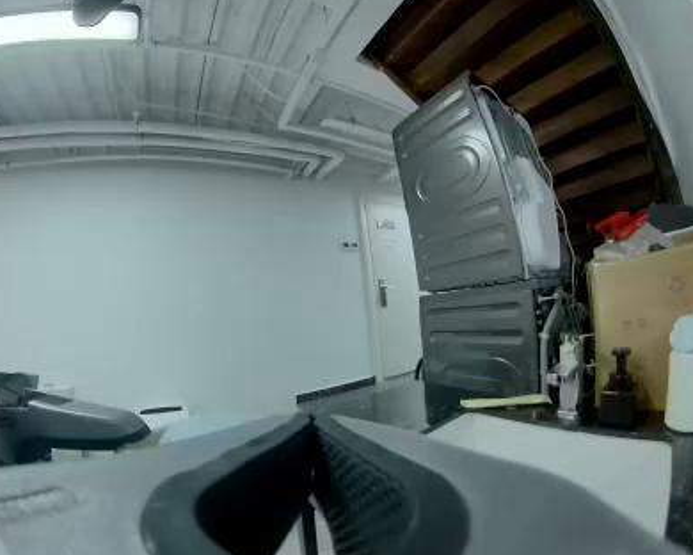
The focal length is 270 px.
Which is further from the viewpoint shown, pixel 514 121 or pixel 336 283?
pixel 336 283

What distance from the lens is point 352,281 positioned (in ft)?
10.00

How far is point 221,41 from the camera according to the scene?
1362mm

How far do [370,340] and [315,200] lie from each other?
1.72 meters

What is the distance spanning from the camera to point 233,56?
4.487 feet

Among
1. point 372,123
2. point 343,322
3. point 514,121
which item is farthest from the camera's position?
point 343,322

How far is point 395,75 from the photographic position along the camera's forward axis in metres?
1.71

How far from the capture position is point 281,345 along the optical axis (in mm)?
2474

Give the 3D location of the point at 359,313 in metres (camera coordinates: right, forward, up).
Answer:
(0.155, 3.032, -0.411)

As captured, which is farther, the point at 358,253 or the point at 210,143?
the point at 358,253

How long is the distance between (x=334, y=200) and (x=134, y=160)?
7.108ft

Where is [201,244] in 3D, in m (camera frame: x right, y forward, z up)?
(-1.298, 2.192, 0.306)

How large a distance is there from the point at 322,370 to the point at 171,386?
1.46 m

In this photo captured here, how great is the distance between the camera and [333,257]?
9.679 ft

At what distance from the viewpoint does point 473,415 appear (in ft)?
1.96

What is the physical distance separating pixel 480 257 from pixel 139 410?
258.0 centimetres

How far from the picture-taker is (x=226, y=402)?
2.10m
